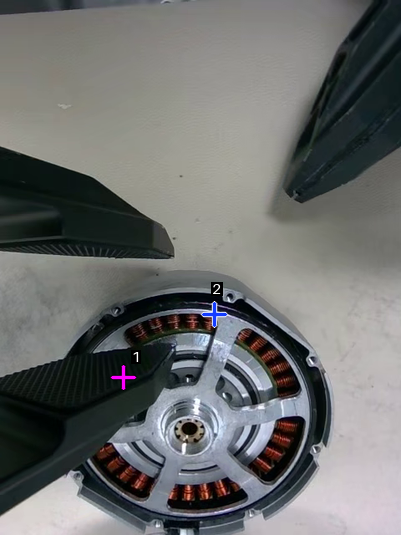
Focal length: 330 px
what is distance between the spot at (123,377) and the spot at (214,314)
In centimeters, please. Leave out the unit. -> 3.7
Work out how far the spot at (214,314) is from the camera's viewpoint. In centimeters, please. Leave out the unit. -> 10.1
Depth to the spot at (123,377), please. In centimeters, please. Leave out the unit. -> 7.3
